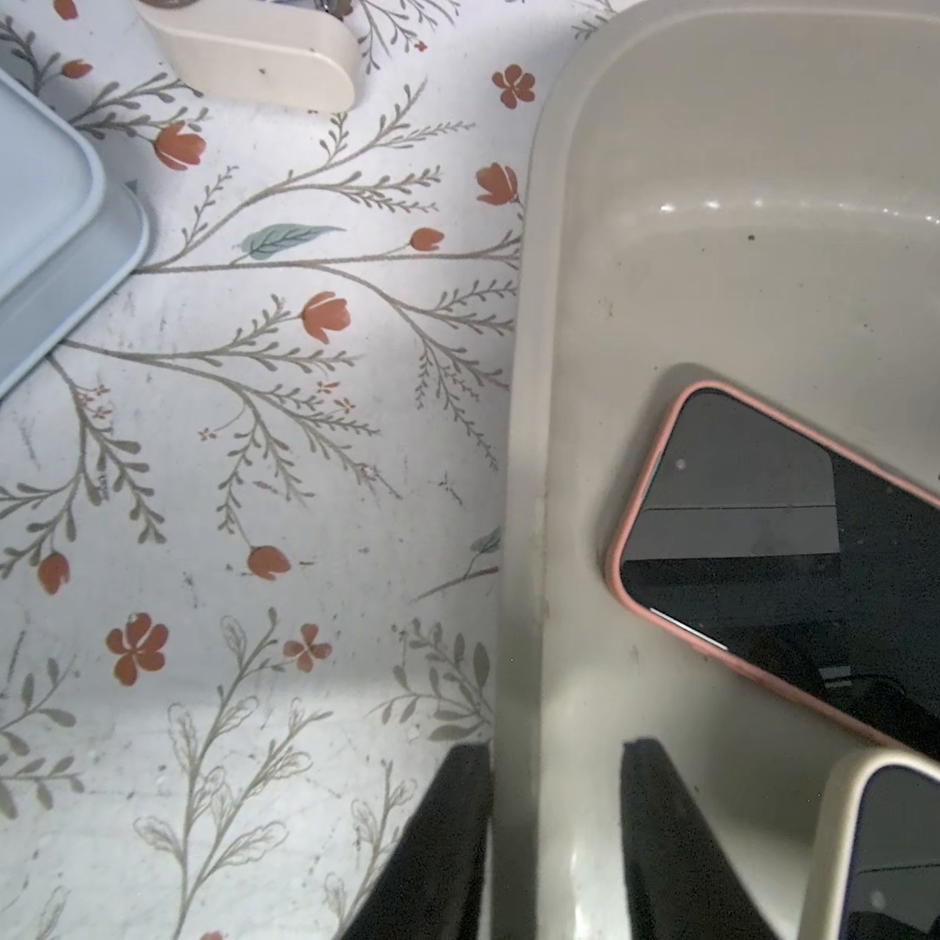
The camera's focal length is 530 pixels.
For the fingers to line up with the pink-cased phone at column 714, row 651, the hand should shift 4.8 cm right.
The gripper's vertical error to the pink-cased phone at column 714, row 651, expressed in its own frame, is 2.5 cm down.
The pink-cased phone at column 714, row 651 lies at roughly 15.2 cm from the camera.
